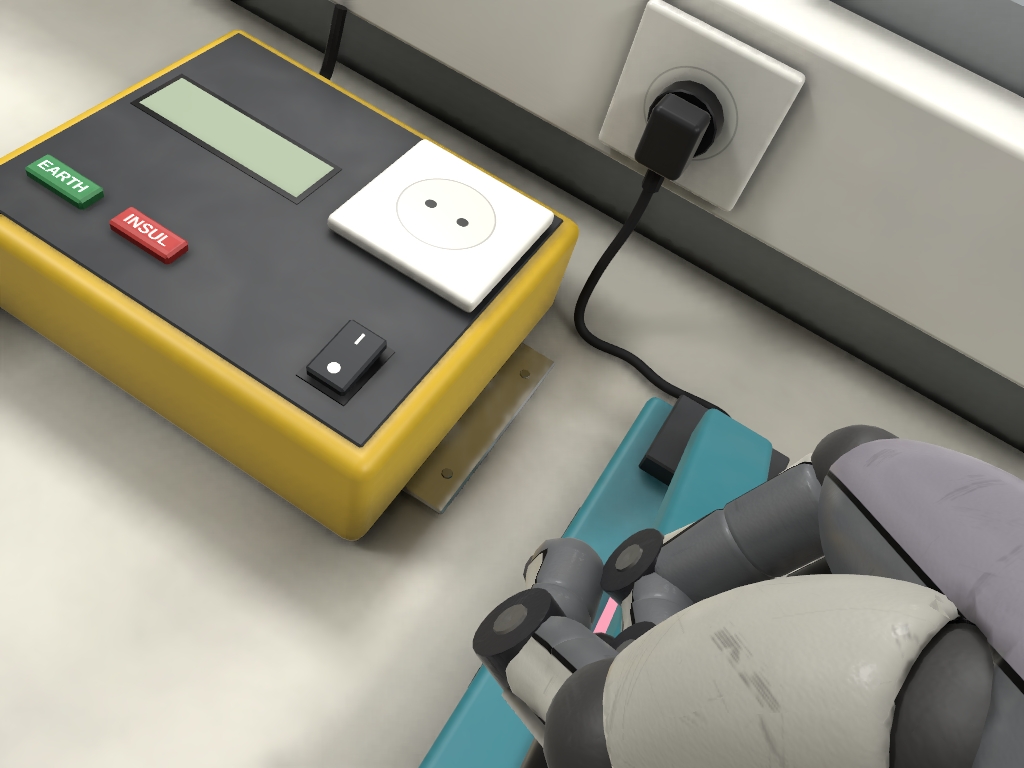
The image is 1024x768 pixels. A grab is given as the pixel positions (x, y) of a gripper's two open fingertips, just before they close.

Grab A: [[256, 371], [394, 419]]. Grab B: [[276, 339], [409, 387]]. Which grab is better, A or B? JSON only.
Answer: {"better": "B", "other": "slips"}

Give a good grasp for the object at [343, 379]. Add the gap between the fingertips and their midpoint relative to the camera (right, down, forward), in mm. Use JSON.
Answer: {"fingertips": [[307, 337], [386, 389]], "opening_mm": 43, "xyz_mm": [-71, -9, 362]}

